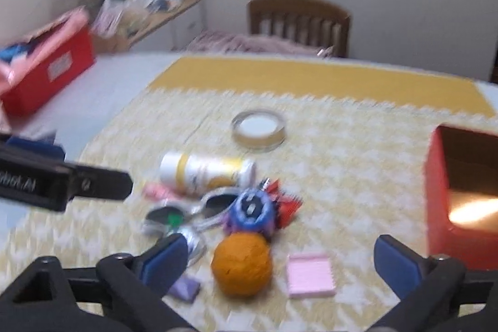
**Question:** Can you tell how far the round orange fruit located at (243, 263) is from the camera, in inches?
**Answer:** 10.3in

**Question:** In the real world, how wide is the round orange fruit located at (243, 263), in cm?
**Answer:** 5.0cm

